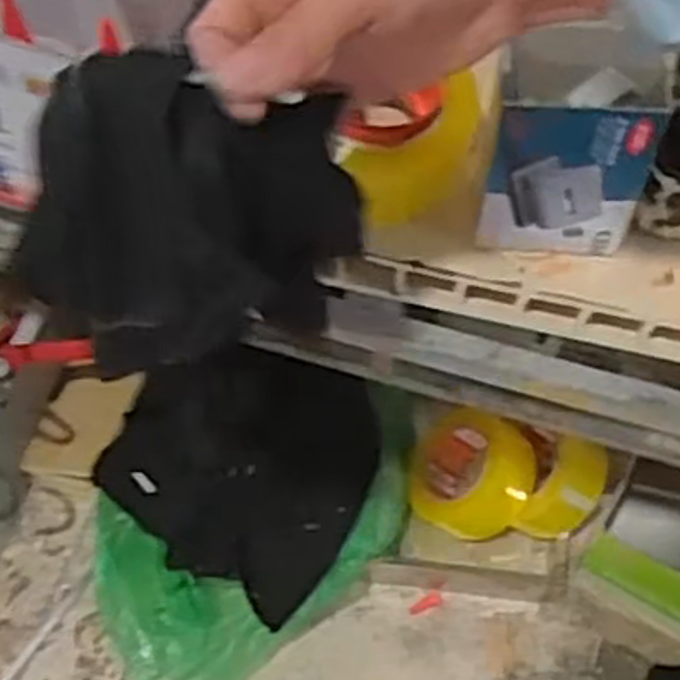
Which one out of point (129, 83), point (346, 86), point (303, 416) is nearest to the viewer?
point (129, 83)

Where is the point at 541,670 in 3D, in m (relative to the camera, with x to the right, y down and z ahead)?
(0.197, 0.323, 1.024)

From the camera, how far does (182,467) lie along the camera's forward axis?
38.52 inches

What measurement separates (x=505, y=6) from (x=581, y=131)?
0.168m

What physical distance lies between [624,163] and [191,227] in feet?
0.860

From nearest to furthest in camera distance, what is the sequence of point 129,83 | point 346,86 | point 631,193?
point 129,83 → point 346,86 → point 631,193

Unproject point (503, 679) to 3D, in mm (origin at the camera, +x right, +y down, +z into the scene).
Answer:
(159, 330, 1019)

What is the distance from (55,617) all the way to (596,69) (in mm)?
742

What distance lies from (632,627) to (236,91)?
0.836 m

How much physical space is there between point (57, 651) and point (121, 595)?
81 mm

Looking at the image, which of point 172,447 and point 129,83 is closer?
point 129,83

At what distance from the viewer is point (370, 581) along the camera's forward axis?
3.479ft

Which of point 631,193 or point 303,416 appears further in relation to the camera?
point 303,416

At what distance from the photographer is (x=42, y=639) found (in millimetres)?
1024

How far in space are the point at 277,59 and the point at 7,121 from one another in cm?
24.4

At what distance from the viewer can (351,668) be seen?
102.1cm

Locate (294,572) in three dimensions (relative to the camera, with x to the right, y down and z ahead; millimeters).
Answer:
(-41, 210, 951)

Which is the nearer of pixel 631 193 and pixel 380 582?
pixel 631 193

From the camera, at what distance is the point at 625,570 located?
97.9 cm

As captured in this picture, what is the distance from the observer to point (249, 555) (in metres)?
0.954

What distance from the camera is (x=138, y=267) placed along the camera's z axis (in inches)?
17.52

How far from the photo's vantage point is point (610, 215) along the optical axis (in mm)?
604

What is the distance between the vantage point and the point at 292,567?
95.3cm
